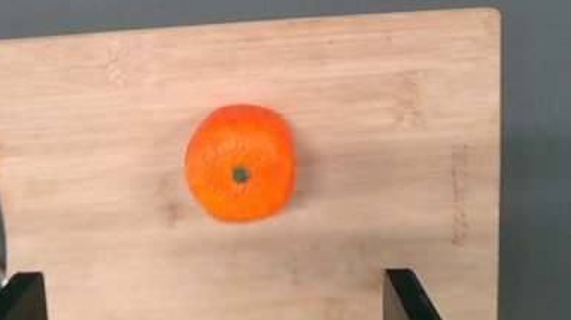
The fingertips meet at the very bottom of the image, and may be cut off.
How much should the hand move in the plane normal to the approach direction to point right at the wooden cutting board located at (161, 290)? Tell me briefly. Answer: Go 5.2 cm to the left and 9.3 cm down.
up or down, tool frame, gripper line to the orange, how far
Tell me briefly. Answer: Go 1.6 cm up.
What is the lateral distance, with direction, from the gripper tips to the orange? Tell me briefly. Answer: Something like 0.3 cm to the right.
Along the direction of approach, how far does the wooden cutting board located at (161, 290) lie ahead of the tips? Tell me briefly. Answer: 21.8 cm ahead.
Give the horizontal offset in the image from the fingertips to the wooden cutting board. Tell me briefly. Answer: Probably 5.2 cm to the left.
